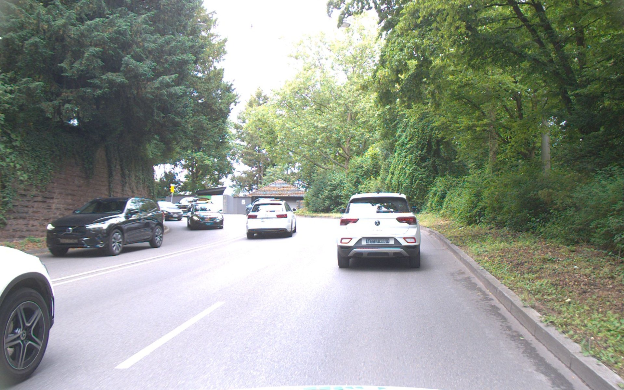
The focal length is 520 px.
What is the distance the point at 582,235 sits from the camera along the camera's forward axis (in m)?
12.2

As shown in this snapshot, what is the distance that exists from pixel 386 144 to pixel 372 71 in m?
18.5

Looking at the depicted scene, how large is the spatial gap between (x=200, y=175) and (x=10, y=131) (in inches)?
1997

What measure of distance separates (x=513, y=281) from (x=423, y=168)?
21.5 metres

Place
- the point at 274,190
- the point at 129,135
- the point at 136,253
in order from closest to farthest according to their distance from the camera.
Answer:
the point at 136,253, the point at 129,135, the point at 274,190

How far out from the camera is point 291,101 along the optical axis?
1676 inches

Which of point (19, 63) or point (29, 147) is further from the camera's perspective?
point (29, 147)

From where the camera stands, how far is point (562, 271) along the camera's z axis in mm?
8436

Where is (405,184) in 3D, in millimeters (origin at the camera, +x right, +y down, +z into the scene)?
(5013, -379, 29642)

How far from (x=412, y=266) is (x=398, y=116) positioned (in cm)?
2268

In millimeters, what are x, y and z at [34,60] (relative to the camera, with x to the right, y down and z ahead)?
(-8979, -3970, 16662)

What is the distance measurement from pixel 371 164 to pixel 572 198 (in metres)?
27.1

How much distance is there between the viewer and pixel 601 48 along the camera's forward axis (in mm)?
9725

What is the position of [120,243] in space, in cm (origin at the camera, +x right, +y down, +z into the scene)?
(-568, 143, 1517)

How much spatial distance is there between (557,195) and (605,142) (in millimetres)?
2531

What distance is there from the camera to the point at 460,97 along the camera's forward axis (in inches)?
894

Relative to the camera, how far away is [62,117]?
1669cm

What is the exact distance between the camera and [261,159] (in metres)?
71.6

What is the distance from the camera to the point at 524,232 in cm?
1495

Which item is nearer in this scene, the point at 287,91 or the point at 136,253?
the point at 136,253

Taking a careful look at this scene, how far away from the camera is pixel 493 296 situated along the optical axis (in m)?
7.93

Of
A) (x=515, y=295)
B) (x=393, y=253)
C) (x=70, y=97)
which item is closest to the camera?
(x=515, y=295)

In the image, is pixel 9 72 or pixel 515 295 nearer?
pixel 515 295
